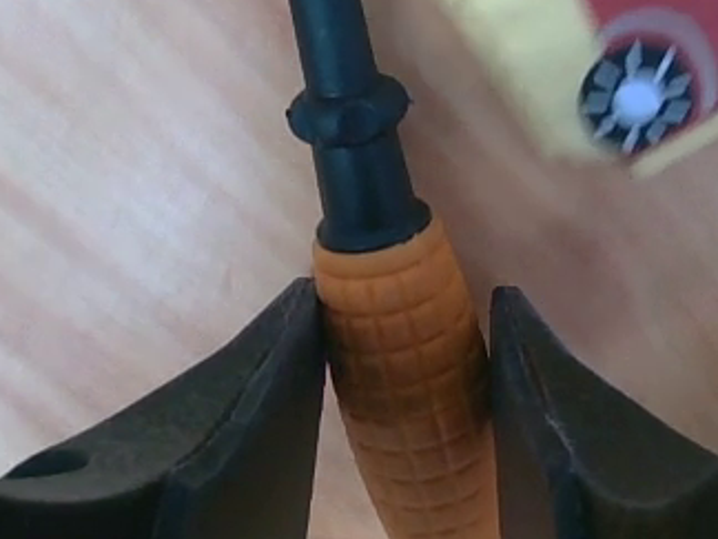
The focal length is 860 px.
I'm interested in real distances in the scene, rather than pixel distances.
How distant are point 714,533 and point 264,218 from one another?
0.376 ft

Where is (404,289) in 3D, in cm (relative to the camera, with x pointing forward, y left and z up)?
(12.9, -0.7, -0.3)

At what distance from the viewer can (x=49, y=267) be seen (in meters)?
0.154

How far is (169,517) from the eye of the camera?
2.69 inches

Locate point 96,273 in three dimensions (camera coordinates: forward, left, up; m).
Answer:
(0.154, 0.045, 0.000)

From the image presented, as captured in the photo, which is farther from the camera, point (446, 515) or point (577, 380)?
point (446, 515)

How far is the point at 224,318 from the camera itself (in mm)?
158

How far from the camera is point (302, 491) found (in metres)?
0.128

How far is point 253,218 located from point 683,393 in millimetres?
89

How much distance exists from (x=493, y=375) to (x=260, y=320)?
0.123ft

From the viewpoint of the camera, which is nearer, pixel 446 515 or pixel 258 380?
pixel 258 380

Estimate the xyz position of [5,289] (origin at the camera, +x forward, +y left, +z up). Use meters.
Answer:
(0.156, 0.061, -0.003)

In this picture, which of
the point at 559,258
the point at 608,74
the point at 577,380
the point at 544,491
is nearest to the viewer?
the point at 544,491

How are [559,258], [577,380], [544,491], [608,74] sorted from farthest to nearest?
[559,258] > [608,74] > [577,380] > [544,491]

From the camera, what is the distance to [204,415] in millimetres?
92

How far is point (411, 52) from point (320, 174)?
0.024 m

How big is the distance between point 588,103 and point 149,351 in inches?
3.53

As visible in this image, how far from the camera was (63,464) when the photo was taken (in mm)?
78

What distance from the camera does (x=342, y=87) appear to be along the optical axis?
12.1 cm

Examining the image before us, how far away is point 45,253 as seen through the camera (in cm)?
15.3

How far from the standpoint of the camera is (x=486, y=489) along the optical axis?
5.66 inches

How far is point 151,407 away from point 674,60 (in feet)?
0.294
